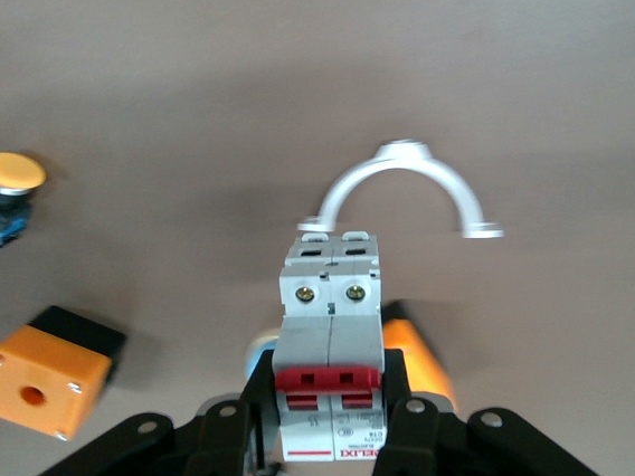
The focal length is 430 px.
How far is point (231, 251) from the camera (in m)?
0.368
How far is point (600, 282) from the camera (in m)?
0.366
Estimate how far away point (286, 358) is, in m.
0.135
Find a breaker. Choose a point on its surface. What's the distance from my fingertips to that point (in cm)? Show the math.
Where the fingertips would meet: pixel (332, 371), depth ~ 16.4 cm
Breaker: pixel (331, 352), depth ~ 13.6 cm
Forward = object depth - fingertip depth = 13.6 - 16.4 = -2.8 cm
Right of the fingertips ~ 0.2 cm
Down from the fingertips ~ -1.6 cm
Straight-line distance = sqrt(forward**2 + right**2 + down**2) = sqrt((-2.8)**2 + 0.2**2 + (-1.6)**2) = 3.2 cm
